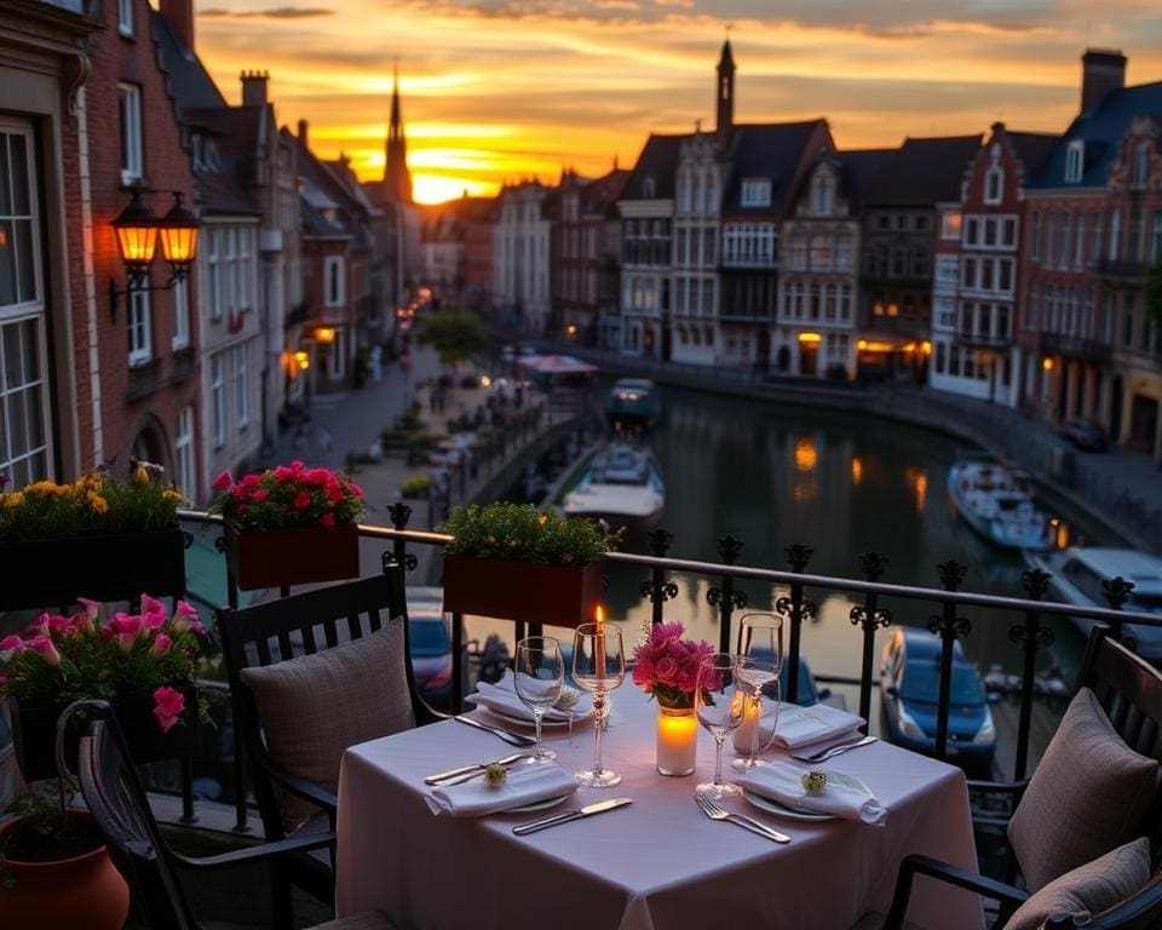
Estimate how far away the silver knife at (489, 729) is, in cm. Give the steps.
Opposite edges: (451, 717), (531, 745)
True span parallel to the image plane: about 25.5 cm
Span in pixels = sqrt((531 - 451)^2 + (745 - 717)^2) = 85 px
Focal length: about 1310 px
Distance from the camera = focal length * true span / span in pixels = 1310 * 25.5 / 85 = 393.0 cm
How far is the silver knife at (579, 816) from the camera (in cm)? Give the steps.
Opposite edges: (512, 833), (631, 799)
True span parallel to the image plane: about 31.6 cm
Span in pixels = sqrt((631 - 512)^2 + (833 - 799)^2) = 124 px
Distance from the camera = focal length * true span / span in pixels = 1310 * 31.6 / 124 = 333.8 cm
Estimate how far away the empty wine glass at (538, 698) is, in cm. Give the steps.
Opposite edges: (539, 635), (539, 762)
True span parallel to the image plane: about 35.4 cm
Span in pixels = 762 - 635 = 127 px
Distance from the camera = focal length * true span / span in pixels = 1310 * 35.4 / 127 = 365.1 cm
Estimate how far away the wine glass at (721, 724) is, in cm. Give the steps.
Opposite edges: (719, 652), (719, 800)
True span parallel to the image plane: about 39.7 cm
Span in pixels = 800 - 652 = 148 px
Distance from the camera = focal length * true span / span in pixels = 1310 * 39.7 / 148 = 351.4 cm
